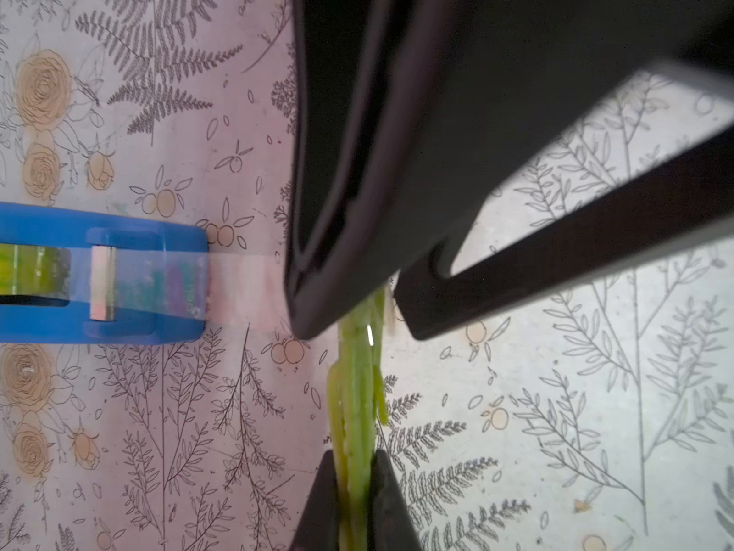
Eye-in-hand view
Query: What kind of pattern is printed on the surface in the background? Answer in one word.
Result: Botanical
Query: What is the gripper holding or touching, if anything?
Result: The gripper seems to be holding something slender and yellow-green between its dark fingers.
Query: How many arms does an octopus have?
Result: An octopus has eight arms.
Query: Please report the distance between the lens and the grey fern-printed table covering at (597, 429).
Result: 0.115 metres
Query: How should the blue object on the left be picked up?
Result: Grip it gently by its solid blue sides and lift it steadily.
